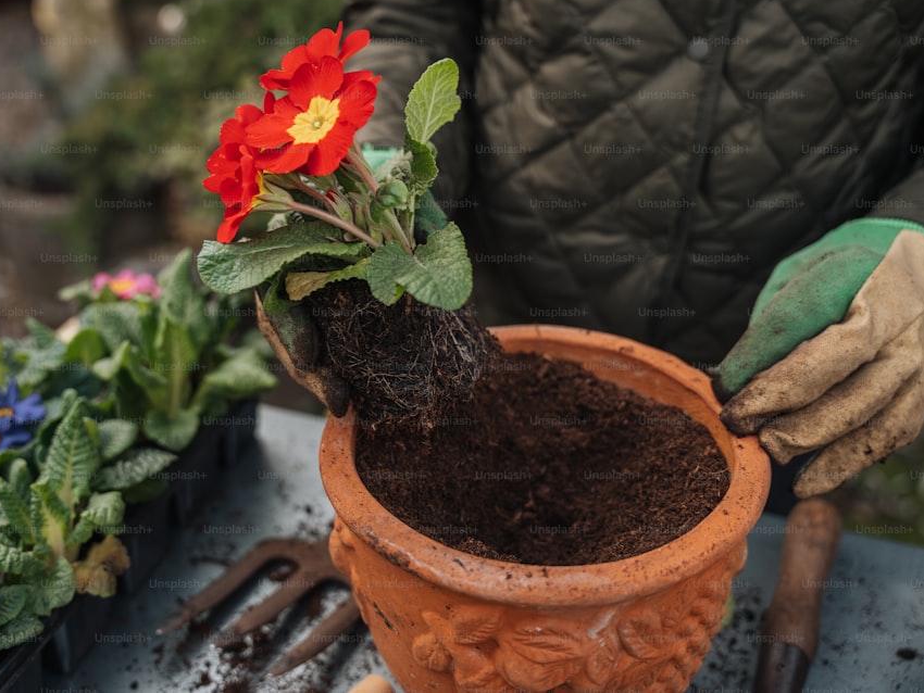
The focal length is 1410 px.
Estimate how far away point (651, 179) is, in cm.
95.9
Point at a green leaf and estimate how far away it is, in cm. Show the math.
Location: (270, 254)
Edge pixels: (200, 272), (361, 243)
Size in the image = √((361 - 200)² + (272 - 243)²) = 164 px
Physical size ≈ 8.6 cm
Depth = focal length × physical size / size in the image = 1410 × 8.6 / 164 = 73.9 cm
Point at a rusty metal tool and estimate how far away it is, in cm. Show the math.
Location: (276, 603)
Edge pixels: (163, 622), (348, 588)
Size in the image = √((348 - 163)² + (622 - 588)²) = 188 px
Physical size ≈ 11.9 cm
Depth = focal length × physical size / size in the image = 1410 × 11.9 / 188 = 89.2 cm
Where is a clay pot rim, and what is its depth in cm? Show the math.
Location: (538, 576)
Edge pixels: (346, 524), (766, 494)
Size in the image = √((766 - 346)² + (524 - 494)²) = 421 px
Physical size ≈ 21.6 cm
Depth = focal length × physical size / size in the image = 1410 × 21.6 / 421 = 72.3 cm
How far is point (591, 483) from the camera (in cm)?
85.8
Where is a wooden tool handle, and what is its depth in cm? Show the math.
Location: (803, 576)
Edge pixels: (788, 643), (819, 500)
Size in the image = √((819 - 788)² + (643 - 500)²) = 146 px
Physical size ≈ 9.1 cm
Depth = focal length × physical size / size in the image = 1410 × 9.1 / 146 = 87.9 cm
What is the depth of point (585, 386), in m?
0.87
